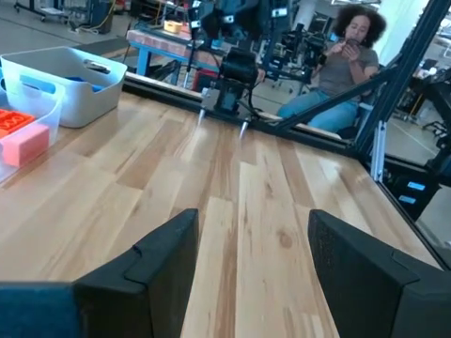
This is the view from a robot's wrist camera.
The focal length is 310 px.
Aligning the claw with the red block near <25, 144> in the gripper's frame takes 25.9 centimeters left and 3.7 centimeters down.
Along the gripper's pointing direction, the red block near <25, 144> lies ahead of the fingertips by 25.6 centimeters.
